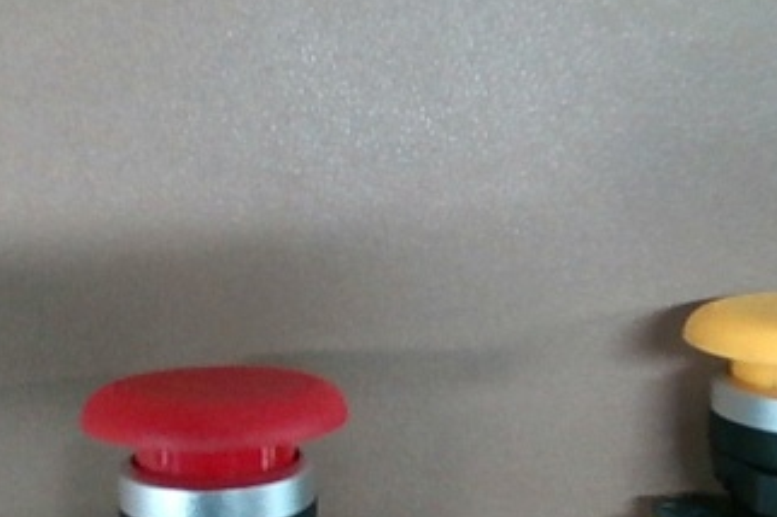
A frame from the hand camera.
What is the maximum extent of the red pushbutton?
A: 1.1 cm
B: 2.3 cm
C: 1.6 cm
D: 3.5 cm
D
